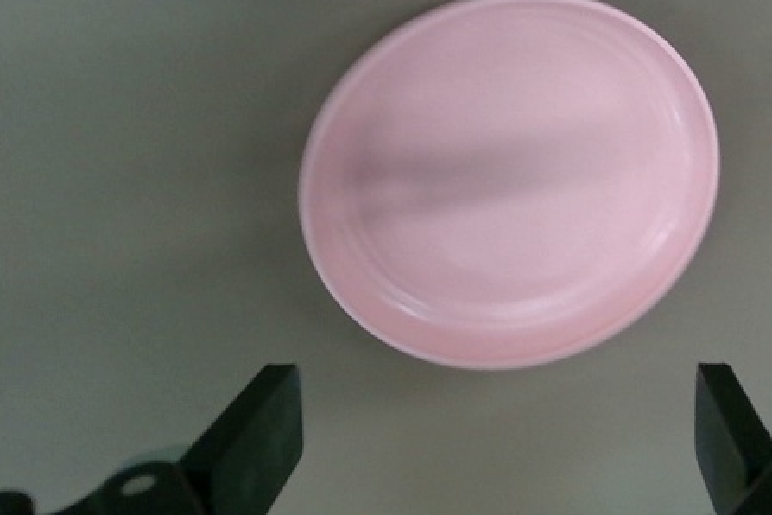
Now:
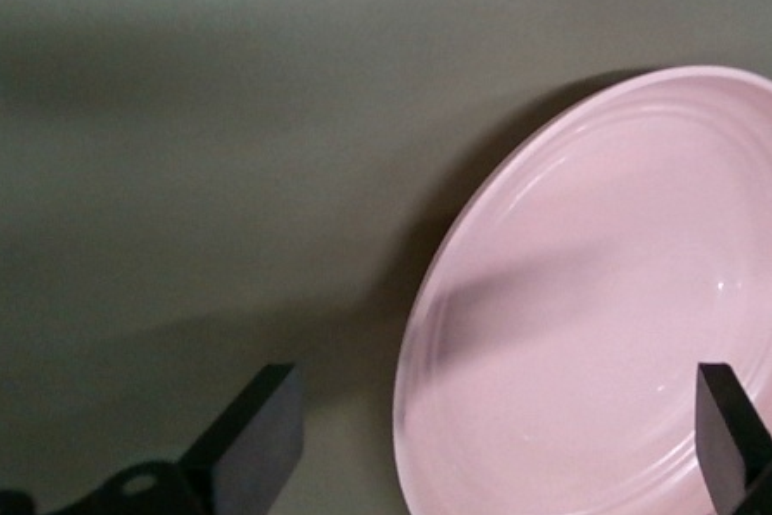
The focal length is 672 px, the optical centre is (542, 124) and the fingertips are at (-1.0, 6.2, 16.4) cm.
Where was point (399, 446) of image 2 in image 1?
[322, 271]
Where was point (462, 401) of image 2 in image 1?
[379, 247]
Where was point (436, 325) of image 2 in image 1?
[335, 193]
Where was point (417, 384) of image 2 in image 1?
[330, 234]
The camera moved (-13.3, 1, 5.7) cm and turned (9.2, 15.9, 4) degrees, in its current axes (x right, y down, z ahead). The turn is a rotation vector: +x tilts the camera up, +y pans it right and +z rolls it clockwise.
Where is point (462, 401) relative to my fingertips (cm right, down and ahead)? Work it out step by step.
Match in image 1: (379, 247)
Lens distortion: small
Corrected for the turn = (379, 247) rotated by (-9.2, -15.9, -4) degrees = (162, 406)
Parallax in x = 162 - 462 = -300 px
Pixels from centre = 162 - 542 = -380 px
Depth = (focal length · move right - pixels from centre · move ahead) / parallax = (672 · (-13.3) - (-380) · 5.7) / (-300) = (-8937.6 - (-2166)) / (-300) = -6771.6 / (-300) = 22.6 cm
Right of the camera = (x - centre x) · depth / focal length = (462 - 542) · 22.6 / 672 = -2.7 cm
Down from the camera = (y - centre y) · depth / focal length = (401 - 124) · 22.6 / 672 = 9.3 cm
Offset = (right, down, depth) - fingertips = (-2.7, 9.3, 22.6) - (-1.0, 6.2, 16.4) = (-1.7, 3.1, 6.2) cm
Between the fingers? no
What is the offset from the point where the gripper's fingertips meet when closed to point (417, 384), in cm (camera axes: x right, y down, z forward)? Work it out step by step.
Match in image 1: (330, 234)
Lens distortion: small
Corrected for the turn = (330, 234) rotated by (-9.2, -15.9, -4) degrees = (97, 399)
Parallax in x = 97 - 417 = -320 px
Pixels from centre = 97 - 542 = -445 px
Depth = (focal length · move right - pixels from centre · move ahead) / parallax = (672 · (-13.3) - (-445) · 5.7) / (-320) = (-8937.6 - (-2536.5)) / (-320) = -6401.1 / (-320) = 20.0 cm
Right of the camera = (x - centre x) · depth / focal length = (417 - 542) · 20.0 / 672 = -3.7 cm
Down from the camera = (y - centre y) · depth / focal length = (384 - 124) · 20.0 / 672 = 7.7 cm
Offset = (right, down, depth) - fingertips = (-3.7, 7.7, 20.0) - (-1.0, 6.2, 16.4) = (-2.7, 1.5, 3.6) cm
Between the fingers? no
